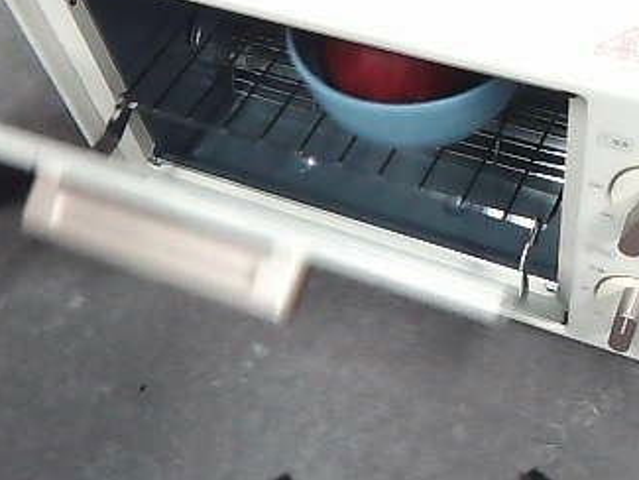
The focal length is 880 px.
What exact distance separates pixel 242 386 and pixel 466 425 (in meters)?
0.129

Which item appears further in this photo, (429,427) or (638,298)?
(429,427)

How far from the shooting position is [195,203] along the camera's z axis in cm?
39.9

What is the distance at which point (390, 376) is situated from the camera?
1.610 feet

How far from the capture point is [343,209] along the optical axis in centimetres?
47.8

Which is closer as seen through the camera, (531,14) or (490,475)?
(531,14)

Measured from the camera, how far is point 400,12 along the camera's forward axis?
356 mm

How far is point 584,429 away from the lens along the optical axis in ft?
1.480

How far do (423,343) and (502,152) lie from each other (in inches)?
4.57

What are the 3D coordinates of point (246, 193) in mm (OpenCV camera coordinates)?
(-41, -26, 511)

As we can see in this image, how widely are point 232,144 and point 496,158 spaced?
0.149 meters

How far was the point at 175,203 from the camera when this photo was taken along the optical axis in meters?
0.397

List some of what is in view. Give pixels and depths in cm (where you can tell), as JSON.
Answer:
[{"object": "blue bowl", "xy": [400, 113], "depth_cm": 41.8}, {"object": "wire rack", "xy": [352, 146]}]

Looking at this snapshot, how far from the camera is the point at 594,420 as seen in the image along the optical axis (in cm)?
45.3

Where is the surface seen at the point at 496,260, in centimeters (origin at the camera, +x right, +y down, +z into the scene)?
(9.0, 1.0, 44.4)

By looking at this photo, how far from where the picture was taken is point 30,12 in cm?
46.0

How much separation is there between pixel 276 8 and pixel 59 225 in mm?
138

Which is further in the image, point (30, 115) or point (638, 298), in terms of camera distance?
point (30, 115)
